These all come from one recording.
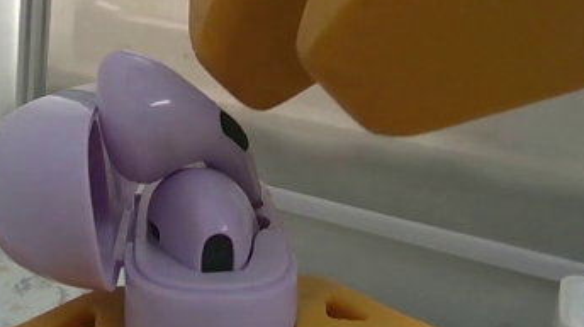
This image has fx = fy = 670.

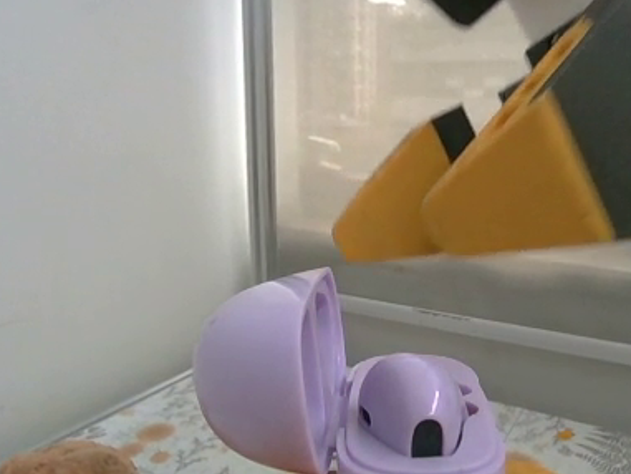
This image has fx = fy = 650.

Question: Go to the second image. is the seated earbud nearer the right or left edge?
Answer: Right

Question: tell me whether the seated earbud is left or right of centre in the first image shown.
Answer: Left

